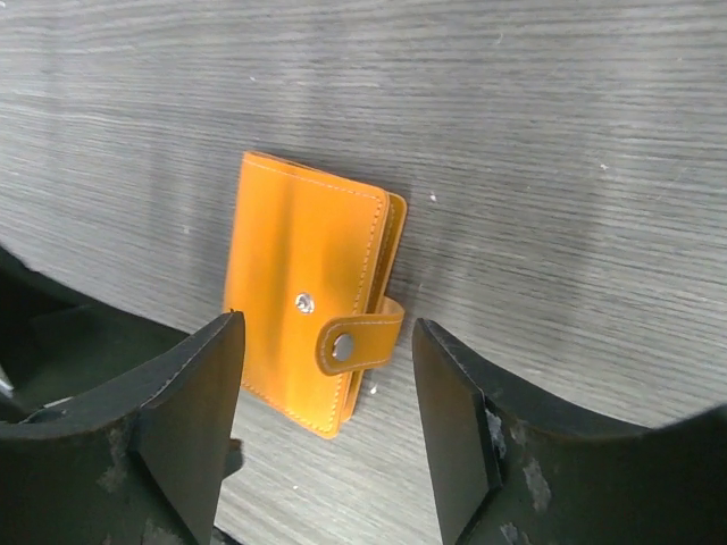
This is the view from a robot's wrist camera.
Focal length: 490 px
Query: Depth to the spot at 523,468, please. (in centimetres)
Result: 6.4 centimeters
Query: How far is the spot at 339,424 located from the spot at 349,497, in centimetres?
Result: 5.1 centimeters
Query: In this picture, how far from the camera is the spot at 515,244, in centimetres?
Result: 17.2 centimeters
Query: How far off is the spot at 339,424 from whoever took this picture, in centimetres?
Result: 20.2 centimeters
